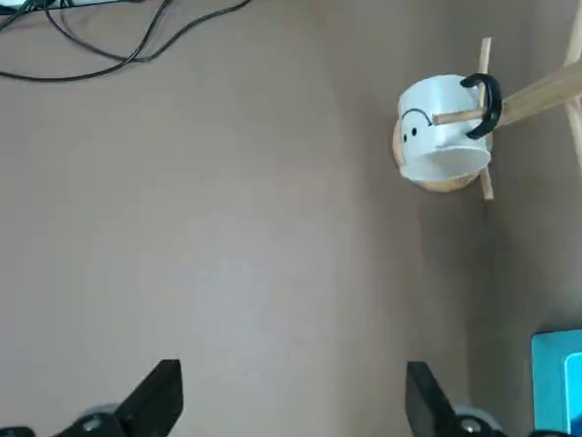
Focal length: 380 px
Operator: Along the gripper frame's vertical axis, how far is the black handle from where the gripper points (inches)?
Robot: 5.5 inches up
Operator: Determine whether the white mug is within 20 inches of the end-effector fingertips.
Robot: Yep
Operator: Would you say the black handle is left or right of the gripper?
Robot: Right
